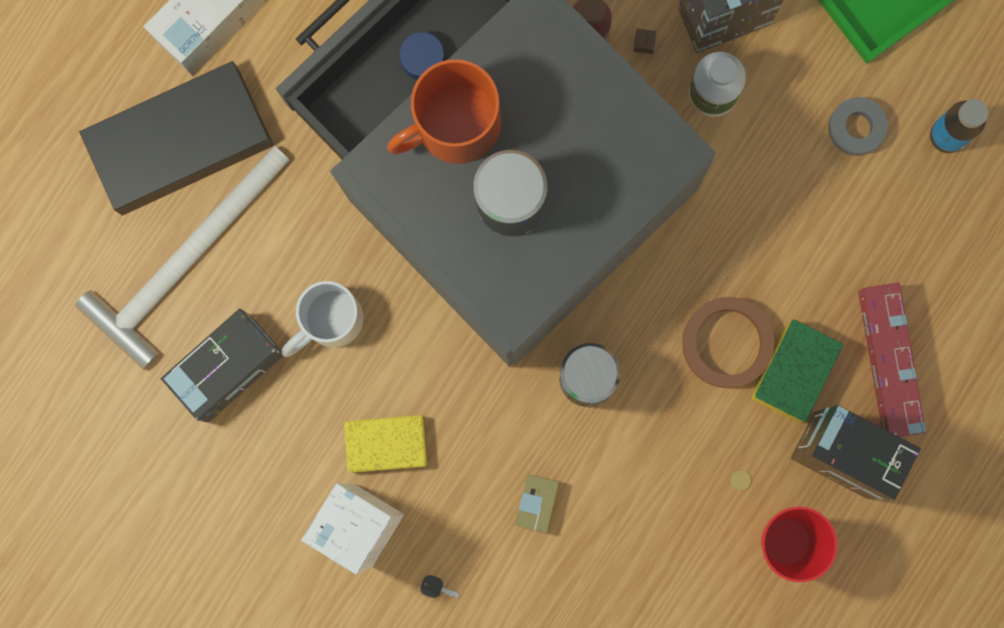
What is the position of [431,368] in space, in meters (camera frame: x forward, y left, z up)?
(2.212, 0.082, -0.064)

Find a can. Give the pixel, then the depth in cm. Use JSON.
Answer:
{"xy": [589, 374], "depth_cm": 208.5}

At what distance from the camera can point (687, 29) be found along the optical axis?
7.330 ft

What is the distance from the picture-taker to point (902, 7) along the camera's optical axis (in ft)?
7.338

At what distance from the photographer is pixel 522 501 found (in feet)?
7.114

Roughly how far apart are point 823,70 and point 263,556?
2.846 ft

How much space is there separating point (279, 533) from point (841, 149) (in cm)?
79.2

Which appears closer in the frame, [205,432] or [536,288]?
[536,288]

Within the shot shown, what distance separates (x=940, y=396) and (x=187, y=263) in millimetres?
886

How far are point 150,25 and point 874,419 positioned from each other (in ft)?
3.115

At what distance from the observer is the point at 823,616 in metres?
2.177

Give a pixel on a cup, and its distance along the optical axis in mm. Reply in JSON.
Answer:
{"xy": [799, 544], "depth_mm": 2181}

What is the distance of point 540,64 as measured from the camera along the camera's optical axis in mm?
2023

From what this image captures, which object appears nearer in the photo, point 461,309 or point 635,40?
point 461,309

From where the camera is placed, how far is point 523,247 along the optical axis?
6.578 ft

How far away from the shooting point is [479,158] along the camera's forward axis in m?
2.015

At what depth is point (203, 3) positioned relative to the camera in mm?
2178

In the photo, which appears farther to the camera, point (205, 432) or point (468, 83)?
point (205, 432)

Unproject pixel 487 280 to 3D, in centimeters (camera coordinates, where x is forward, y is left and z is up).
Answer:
(200.3, 1.5, 3.5)
